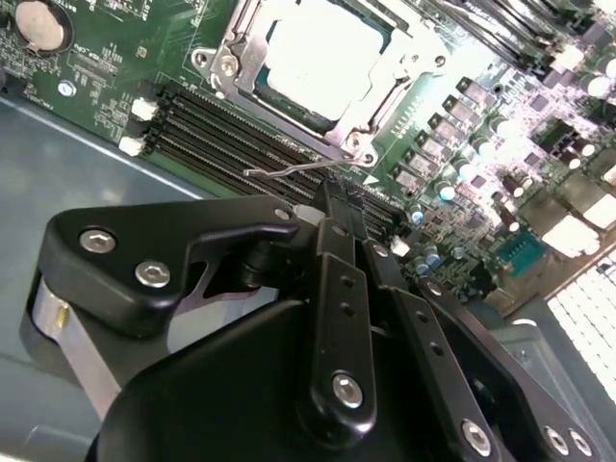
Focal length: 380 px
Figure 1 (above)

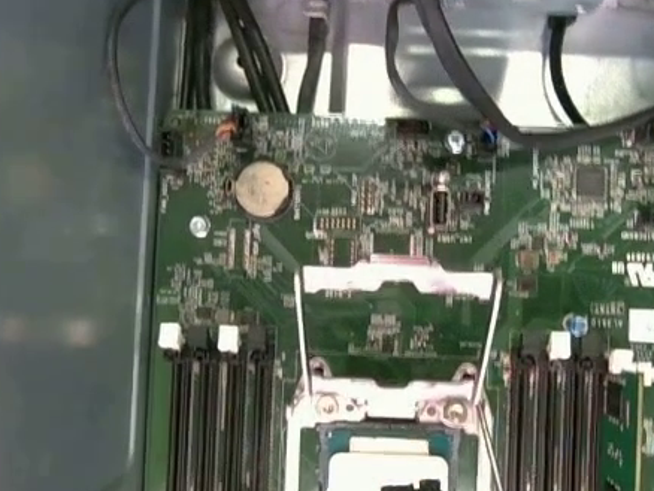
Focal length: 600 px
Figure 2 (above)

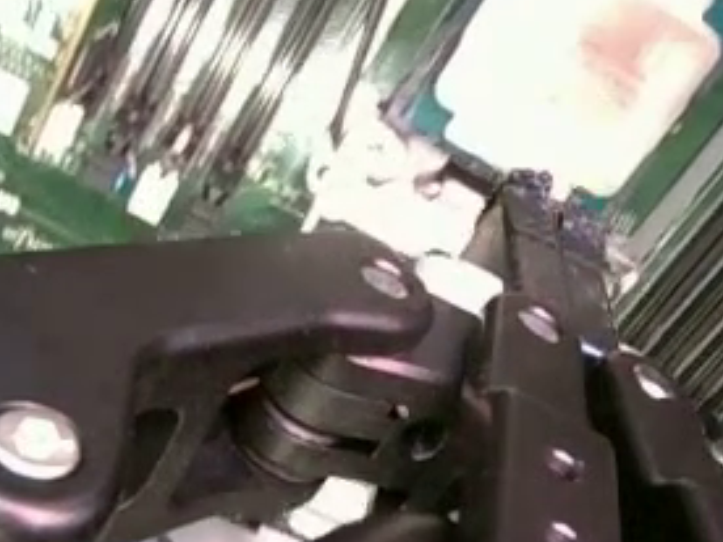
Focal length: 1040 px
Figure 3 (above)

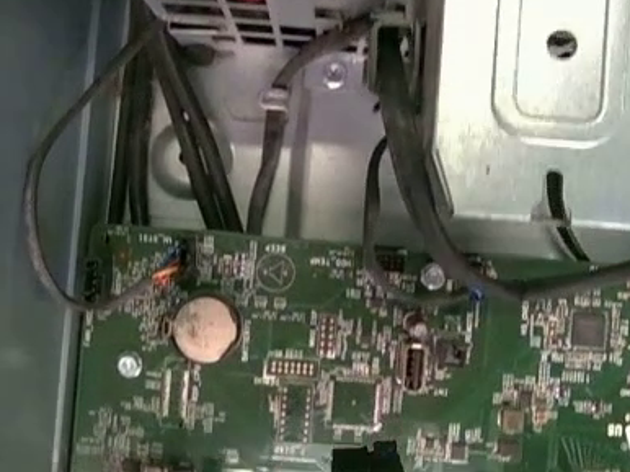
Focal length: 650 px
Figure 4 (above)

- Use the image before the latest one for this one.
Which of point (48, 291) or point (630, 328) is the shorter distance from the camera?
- Looking at point (48, 291) and point (630, 328), what sits nearer the lens is point (48, 291).
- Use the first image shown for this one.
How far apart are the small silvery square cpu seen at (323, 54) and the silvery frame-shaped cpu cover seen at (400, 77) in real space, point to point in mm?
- The actual distance between the small silvery square cpu seen at (323, 54) and the silvery frame-shaped cpu cover seen at (400, 77) is close to 37 mm.
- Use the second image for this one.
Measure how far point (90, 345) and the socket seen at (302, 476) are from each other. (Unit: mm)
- The actual distance between point (90, 345) and the socket seen at (302, 476) is close to 88 mm.
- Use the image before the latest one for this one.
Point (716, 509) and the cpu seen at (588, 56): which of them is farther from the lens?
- From the camera's viewpoint, the farther of point (716, 509) and the cpu seen at (588, 56) is the cpu seen at (588, 56).
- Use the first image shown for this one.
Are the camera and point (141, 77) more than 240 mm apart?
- No.
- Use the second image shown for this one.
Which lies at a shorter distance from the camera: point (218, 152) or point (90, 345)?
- Weighing point (218, 152) against point (90, 345) for camera distance, the nearer is point (90, 345).
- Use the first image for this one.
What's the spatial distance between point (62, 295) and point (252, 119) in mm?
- Going straight from point (62, 295) to point (252, 119) covers 138 mm.
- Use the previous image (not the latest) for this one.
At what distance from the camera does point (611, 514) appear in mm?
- The camera depth at point (611, 514) is 88 mm.
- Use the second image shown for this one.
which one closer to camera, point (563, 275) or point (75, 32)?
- Looking at point (563, 275) and point (75, 32), what sits nearer the lens is point (75, 32).
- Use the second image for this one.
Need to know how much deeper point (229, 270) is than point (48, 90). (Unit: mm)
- The range offset of point (229, 270) beyond point (48, 90) is 63 mm.
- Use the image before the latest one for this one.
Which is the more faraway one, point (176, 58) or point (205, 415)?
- From the camera's viewpoint, the farther of point (176, 58) and point (205, 415) is point (176, 58).
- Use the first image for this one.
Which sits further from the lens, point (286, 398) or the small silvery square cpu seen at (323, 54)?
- Of the small silvery square cpu seen at (323, 54) and point (286, 398), the more distant from the viewpoint is the small silvery square cpu seen at (323, 54).
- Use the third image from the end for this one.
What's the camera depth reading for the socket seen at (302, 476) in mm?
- The photo places the socket seen at (302, 476) at a depth of 215 mm.
